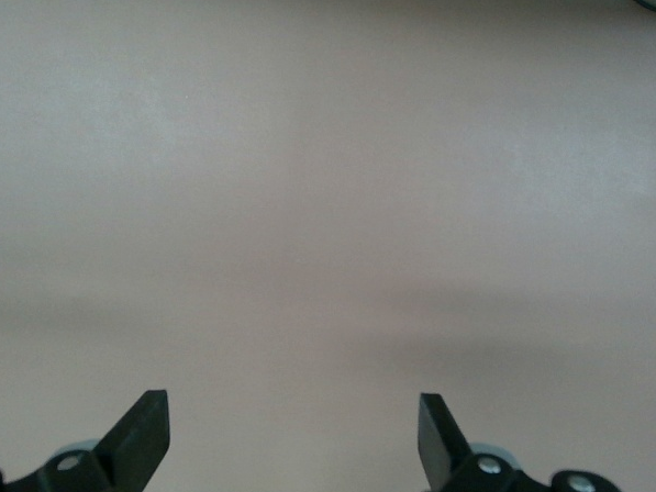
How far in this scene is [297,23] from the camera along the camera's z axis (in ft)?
1.741

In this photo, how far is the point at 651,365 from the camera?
2.019ft

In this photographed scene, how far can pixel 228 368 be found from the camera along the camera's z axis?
59.5 cm

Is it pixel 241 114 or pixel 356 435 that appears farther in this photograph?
pixel 356 435

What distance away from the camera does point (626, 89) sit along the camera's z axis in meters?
0.557

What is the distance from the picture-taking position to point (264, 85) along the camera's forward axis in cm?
54.0

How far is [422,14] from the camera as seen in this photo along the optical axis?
53.5 centimetres

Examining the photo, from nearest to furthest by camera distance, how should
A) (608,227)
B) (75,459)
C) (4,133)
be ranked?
1. (75,459)
2. (4,133)
3. (608,227)

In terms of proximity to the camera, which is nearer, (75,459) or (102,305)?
(75,459)

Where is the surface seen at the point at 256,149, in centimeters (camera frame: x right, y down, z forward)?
(-9.3, -12.5, 55.2)

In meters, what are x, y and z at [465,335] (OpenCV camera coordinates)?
(0.194, 0.126, 0.599)

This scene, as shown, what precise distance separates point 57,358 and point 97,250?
0.165 metres

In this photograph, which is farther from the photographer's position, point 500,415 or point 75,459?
point 500,415

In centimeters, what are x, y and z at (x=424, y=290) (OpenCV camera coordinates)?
(13.3, 6.2, 58.9)

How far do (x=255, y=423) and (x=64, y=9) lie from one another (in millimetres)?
597

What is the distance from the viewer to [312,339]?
0.594 meters

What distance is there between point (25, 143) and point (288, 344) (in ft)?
1.417

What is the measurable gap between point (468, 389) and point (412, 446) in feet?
0.387

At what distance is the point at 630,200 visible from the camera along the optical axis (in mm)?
579

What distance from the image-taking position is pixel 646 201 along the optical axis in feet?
1.901

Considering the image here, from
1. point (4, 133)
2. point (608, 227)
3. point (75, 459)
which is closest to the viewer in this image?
point (75, 459)

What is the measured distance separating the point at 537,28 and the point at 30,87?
0.650 m

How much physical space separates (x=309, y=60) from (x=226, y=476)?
59.1 centimetres
